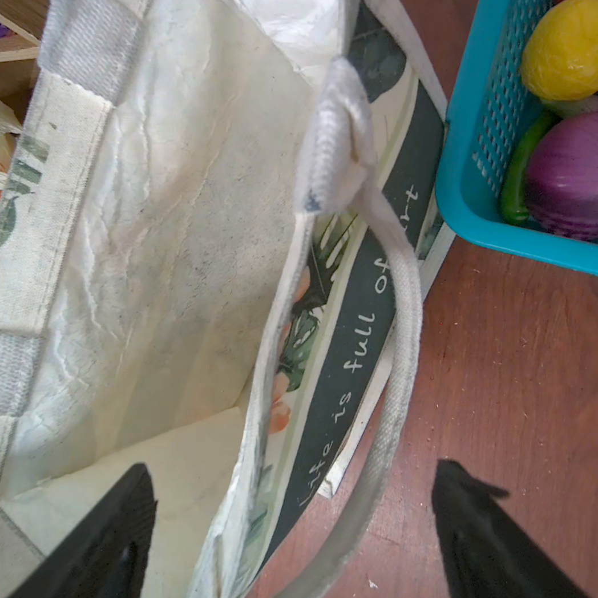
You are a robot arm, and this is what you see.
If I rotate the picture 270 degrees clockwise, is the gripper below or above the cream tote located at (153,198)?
Above.
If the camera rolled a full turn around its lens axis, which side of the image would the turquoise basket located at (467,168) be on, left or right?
Right.
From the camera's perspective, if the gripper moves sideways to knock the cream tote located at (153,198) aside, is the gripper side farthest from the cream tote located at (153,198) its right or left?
Right.
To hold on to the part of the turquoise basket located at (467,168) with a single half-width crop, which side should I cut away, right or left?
Left.
